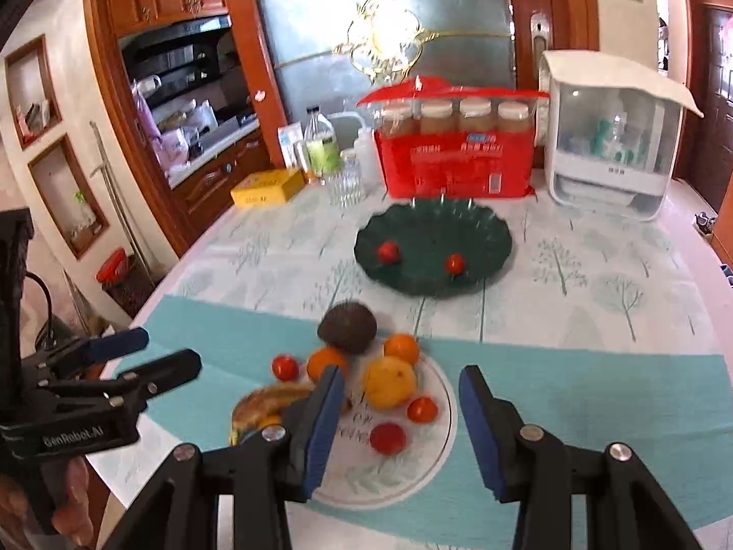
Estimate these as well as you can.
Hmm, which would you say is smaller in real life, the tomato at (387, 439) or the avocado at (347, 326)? tomato
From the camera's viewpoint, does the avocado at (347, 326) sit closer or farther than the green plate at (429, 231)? closer
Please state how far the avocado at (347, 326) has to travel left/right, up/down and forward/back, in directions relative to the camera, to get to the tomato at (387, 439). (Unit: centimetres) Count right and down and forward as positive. [+4.6, +9.9, -7.1]
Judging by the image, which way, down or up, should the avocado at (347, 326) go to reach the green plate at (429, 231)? up
